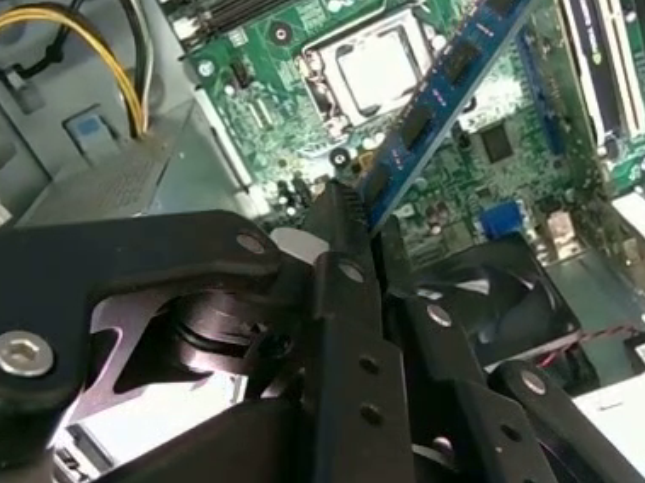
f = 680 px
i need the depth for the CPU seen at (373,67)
Looks like 35.4 cm.

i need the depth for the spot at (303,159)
Looks like 38.2 cm.

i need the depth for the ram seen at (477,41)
Looks like 15.9 cm.

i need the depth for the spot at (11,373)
Looks like 7.0 cm.

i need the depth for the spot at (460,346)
Looks like 12.1 cm.

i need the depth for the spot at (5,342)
Looks like 7.3 cm.

